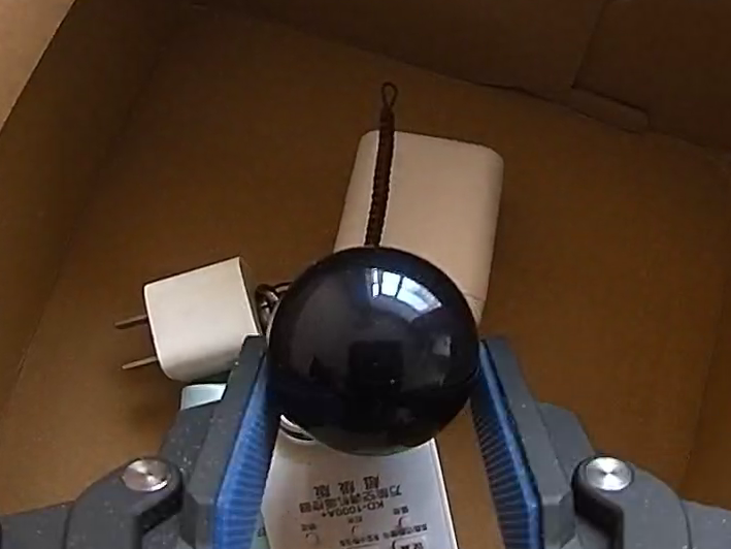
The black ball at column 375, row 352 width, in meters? 0.036 m
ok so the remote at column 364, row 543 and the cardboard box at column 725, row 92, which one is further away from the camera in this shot the cardboard box
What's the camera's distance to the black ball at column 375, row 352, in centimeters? 10.1 cm
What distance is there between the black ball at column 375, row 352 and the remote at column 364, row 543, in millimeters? 75 mm
